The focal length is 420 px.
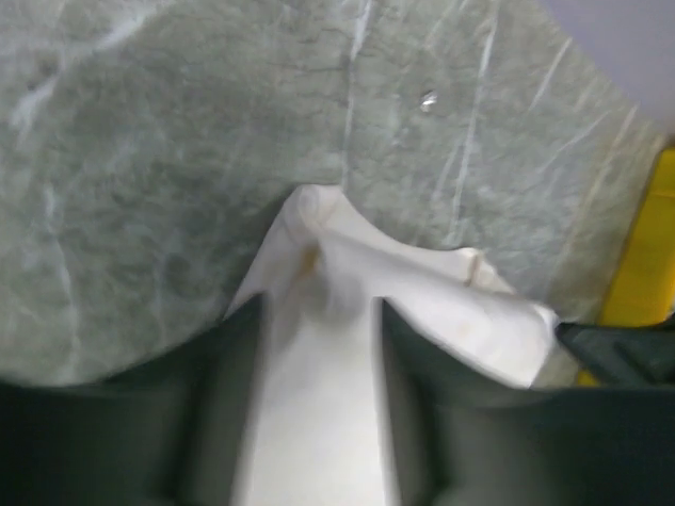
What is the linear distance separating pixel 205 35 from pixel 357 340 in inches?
5.83

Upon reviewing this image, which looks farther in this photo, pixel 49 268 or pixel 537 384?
pixel 537 384

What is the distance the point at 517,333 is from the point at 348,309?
0.514 feet

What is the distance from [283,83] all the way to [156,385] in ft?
0.505

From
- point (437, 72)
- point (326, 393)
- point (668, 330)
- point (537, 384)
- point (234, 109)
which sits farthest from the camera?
point (537, 384)

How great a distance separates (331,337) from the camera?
0.197 metres

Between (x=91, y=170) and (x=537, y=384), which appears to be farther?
(x=537, y=384)

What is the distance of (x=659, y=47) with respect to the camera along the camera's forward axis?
0.971ft

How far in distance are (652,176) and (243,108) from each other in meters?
0.488

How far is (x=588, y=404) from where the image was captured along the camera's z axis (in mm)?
32

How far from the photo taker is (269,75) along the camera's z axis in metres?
0.183

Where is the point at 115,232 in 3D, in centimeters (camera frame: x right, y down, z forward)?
(-8.8, -0.8, 16.5)

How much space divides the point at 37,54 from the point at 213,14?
0.210 ft

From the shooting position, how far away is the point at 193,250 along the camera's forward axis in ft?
0.608

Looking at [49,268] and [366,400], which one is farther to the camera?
[366,400]

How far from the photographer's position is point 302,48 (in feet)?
0.620

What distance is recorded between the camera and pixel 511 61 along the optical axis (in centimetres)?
27.5

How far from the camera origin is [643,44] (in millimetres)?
296

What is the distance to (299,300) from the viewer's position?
19.6 centimetres

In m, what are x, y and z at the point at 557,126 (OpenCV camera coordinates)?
(0.174, -0.100, 0.328)

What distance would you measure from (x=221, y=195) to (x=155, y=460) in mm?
139

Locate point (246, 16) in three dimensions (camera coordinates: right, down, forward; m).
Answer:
(-0.037, -0.098, 0.171)

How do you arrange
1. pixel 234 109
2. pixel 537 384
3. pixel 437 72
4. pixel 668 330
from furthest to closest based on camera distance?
pixel 537 384 > pixel 668 330 > pixel 437 72 > pixel 234 109
